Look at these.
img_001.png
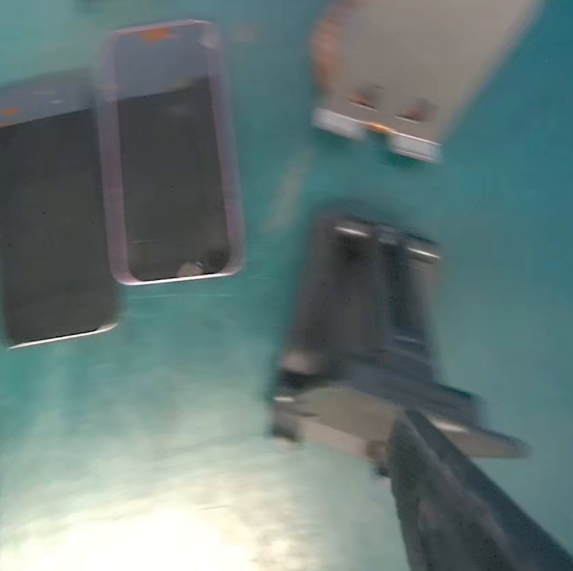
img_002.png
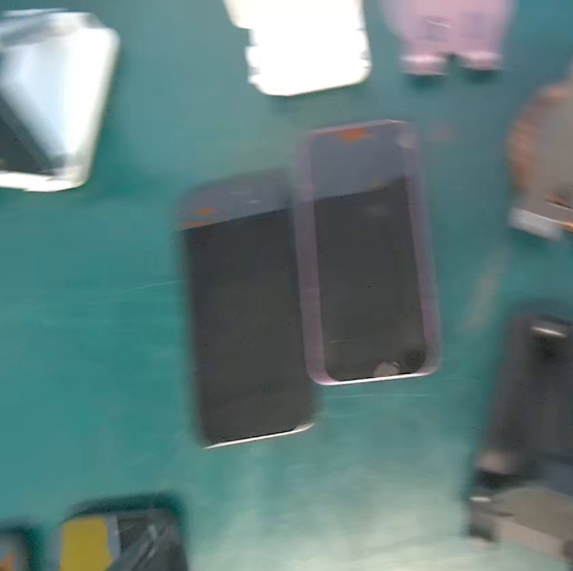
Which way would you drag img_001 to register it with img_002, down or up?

down

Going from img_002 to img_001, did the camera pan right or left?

right

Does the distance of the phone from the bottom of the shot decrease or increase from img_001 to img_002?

decrease

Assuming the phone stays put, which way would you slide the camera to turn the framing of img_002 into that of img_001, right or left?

right

